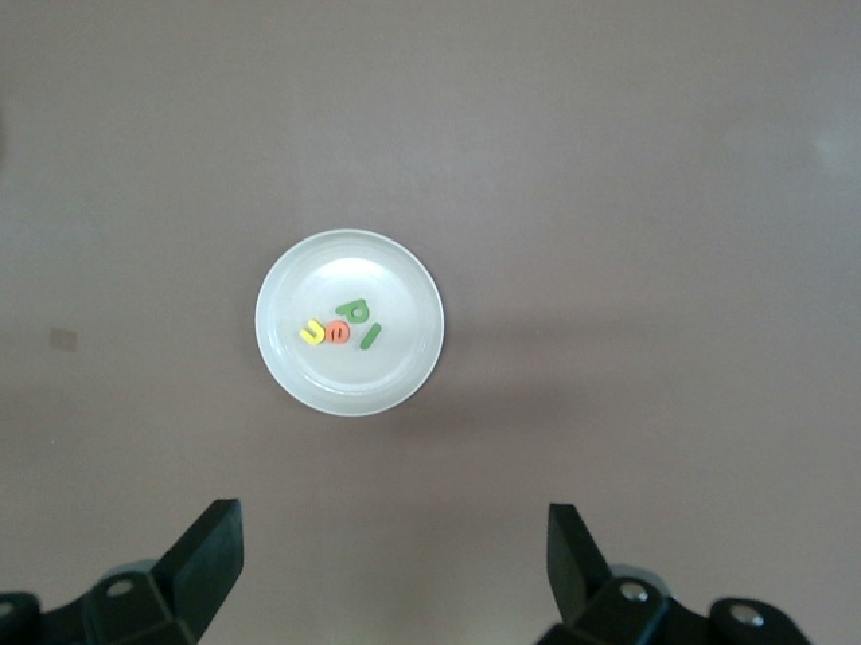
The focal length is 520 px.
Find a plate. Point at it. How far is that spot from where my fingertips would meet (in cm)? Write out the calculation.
Where the fingertips would meet: at (399, 513), depth ≈ 16.4 cm
Plate: at (347, 321), depth ≈ 56.6 cm
Forward = object depth - fingertip depth = 56.6 - 16.4 = 40.2 cm
Right of the fingertips ≈ -8.3 cm
Down from the fingertips ≈ -6.3 cm
Total distance = √(forward² + right² + down²) = √(40.2² + (-8.3)² + (-6.3)²) = 41.5 cm
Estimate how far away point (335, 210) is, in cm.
55.2
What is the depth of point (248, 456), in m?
0.596
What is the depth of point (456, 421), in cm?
58.7
